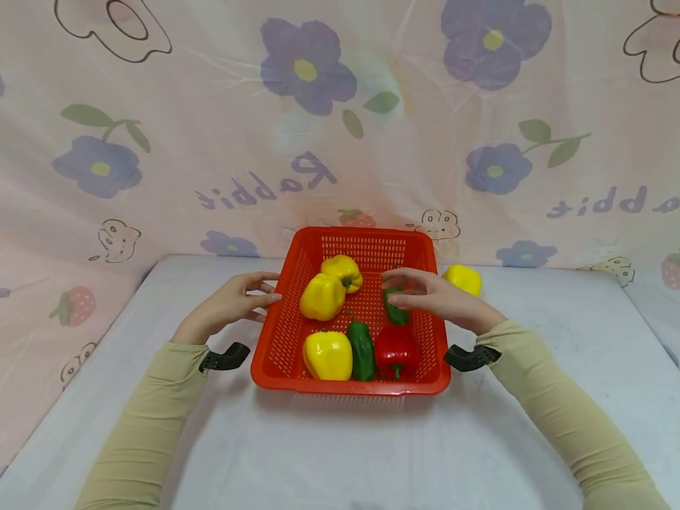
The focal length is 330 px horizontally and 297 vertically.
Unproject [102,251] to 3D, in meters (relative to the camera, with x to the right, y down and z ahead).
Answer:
(-0.393, -0.006, 0.603)

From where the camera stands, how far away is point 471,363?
38.8 cm

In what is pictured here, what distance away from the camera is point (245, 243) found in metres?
0.713

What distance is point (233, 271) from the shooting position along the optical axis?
0.798 m

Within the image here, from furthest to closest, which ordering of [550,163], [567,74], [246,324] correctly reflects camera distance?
[246,324], [550,163], [567,74]

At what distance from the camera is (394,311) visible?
581 mm

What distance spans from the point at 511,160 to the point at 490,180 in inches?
1.83

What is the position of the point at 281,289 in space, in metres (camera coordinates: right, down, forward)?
(-0.094, 0.062, 0.554)

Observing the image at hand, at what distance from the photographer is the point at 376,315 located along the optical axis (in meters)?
0.620

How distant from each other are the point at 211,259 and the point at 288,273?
292 millimetres

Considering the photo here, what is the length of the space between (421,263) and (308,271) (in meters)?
0.221

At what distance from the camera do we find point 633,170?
0.440 meters

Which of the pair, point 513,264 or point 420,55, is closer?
point 420,55

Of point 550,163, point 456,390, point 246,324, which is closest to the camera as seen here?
point 550,163

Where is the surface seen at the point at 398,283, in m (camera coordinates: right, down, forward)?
(0.092, 0.051, 0.515)

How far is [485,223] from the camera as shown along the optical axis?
597 millimetres

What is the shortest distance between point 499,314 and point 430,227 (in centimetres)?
27.5

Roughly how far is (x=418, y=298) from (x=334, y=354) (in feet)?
0.551

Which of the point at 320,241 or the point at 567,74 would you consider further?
the point at 320,241

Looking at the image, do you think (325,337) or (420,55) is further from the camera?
(325,337)

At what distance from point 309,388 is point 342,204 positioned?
0.348m

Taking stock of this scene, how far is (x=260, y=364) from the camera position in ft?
1.490

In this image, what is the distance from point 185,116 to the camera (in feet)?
1.511
